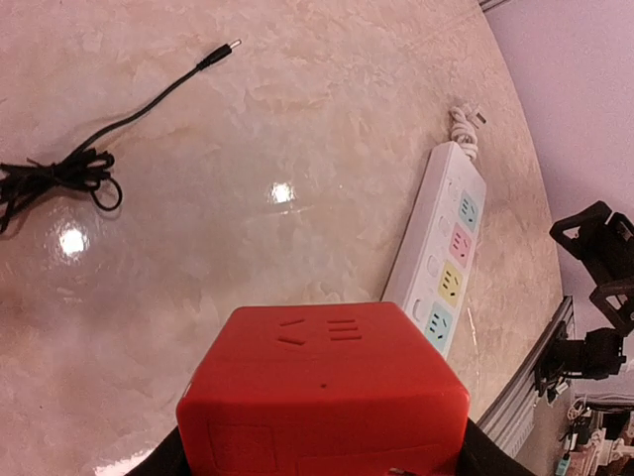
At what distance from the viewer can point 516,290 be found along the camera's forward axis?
1.510ft

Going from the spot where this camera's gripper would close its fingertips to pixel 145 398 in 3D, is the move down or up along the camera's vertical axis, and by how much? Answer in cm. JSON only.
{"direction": "down", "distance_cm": 3.9}

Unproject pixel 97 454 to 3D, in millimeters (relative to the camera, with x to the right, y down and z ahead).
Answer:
(-123, 121, 142)

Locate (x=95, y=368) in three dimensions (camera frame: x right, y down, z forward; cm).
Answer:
(-12.0, 7.0, 15.3)

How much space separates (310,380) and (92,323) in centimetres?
15.2

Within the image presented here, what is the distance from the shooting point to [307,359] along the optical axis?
7.3 centimetres

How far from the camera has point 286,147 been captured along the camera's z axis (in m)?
0.248

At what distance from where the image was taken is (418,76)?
1.224 ft

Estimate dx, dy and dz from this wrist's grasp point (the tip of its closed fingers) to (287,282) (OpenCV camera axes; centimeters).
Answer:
(-2.2, -2.2, 13.9)

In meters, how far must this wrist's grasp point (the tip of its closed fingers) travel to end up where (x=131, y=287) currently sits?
0.133

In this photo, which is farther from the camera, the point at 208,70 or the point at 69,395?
the point at 208,70

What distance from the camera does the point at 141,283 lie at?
6.96 inches

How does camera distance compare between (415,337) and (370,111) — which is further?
(370,111)

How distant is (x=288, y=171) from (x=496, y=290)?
32.9cm

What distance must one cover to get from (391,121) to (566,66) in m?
0.596

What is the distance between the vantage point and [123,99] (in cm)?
17.9

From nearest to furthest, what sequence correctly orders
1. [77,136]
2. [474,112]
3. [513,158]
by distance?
[77,136]
[474,112]
[513,158]

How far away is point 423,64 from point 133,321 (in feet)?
1.350

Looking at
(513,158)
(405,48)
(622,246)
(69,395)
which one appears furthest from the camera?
(513,158)

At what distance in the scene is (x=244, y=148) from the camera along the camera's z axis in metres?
0.227

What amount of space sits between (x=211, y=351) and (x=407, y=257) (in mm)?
231

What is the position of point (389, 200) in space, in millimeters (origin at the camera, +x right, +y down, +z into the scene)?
(64, -34, 306)

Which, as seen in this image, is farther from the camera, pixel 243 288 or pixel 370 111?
pixel 370 111

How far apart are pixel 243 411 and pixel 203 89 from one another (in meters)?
0.214

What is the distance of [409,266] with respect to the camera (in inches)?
10.96

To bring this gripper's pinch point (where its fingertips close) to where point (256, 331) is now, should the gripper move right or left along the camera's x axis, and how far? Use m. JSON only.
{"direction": "left", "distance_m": 0.018}

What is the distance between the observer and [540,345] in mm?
513
